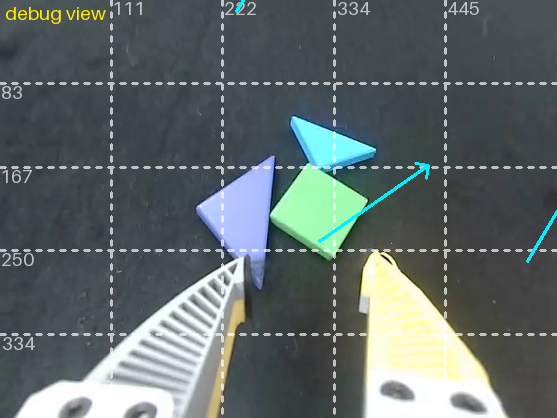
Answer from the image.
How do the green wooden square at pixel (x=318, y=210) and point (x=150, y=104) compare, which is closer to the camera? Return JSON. {"result": "green wooden square at pixel (x=318, y=210)"}
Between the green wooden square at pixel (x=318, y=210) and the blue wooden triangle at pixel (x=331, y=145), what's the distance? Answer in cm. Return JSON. {"result_cm": 3.7}
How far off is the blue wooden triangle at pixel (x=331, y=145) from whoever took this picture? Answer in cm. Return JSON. {"result_cm": 20.1}
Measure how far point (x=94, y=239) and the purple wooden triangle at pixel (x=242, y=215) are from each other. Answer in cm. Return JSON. {"result_cm": 6.8}
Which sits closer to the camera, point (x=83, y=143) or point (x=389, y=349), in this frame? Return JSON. {"result": "point (x=389, y=349)"}
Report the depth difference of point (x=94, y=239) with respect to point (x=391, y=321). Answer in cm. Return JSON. {"result_cm": 8.0}
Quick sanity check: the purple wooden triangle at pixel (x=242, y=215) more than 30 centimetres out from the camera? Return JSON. {"result": false}
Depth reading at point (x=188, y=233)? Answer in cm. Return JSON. {"result_cm": 18.6}
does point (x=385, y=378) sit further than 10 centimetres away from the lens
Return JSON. {"result": false}
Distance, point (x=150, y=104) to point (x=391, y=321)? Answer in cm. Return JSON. {"result_cm": 16.9}
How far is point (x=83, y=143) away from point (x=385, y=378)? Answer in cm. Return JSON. {"result_cm": 18.2}
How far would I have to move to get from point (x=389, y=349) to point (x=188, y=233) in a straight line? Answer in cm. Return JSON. {"result_cm": 11.6}
